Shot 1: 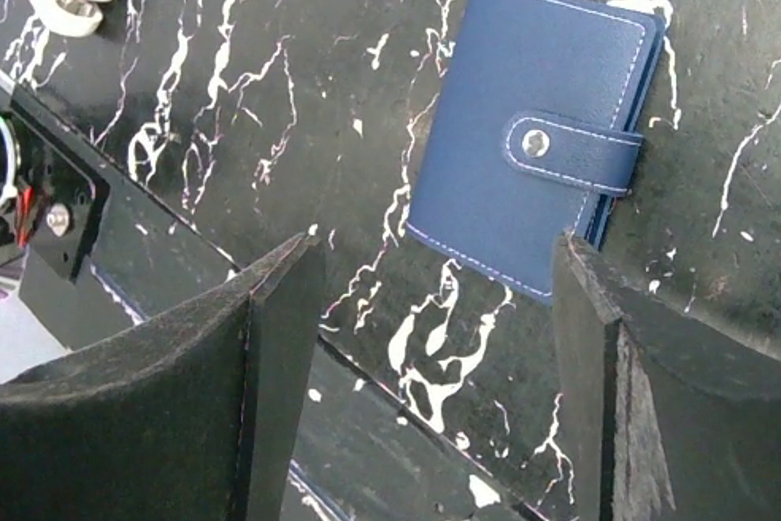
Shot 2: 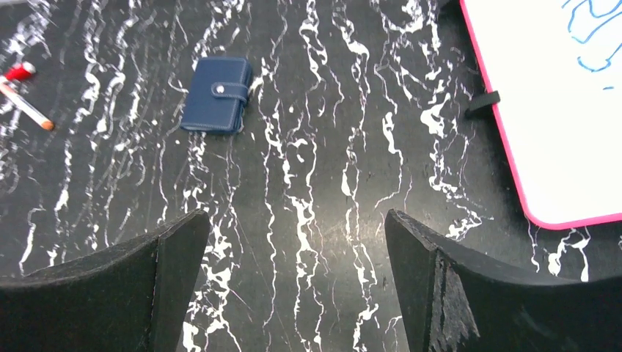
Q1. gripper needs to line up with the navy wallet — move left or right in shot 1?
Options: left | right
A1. right

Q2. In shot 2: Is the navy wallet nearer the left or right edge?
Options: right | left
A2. left

